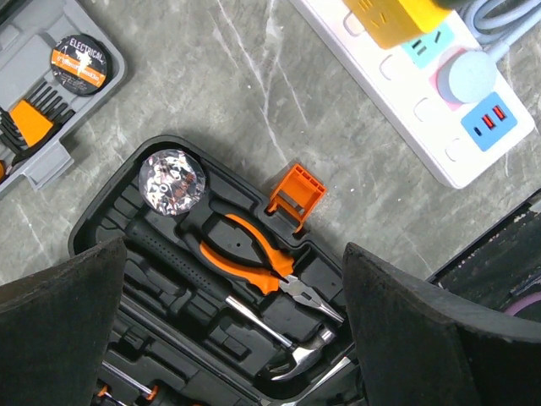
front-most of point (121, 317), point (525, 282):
Point (121, 317)
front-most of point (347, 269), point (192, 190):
Point (347, 269)
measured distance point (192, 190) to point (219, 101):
0.078 metres
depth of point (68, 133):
0.286 metres
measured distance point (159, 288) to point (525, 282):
0.344 metres
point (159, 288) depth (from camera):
0.309 metres
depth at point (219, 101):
0.301 metres
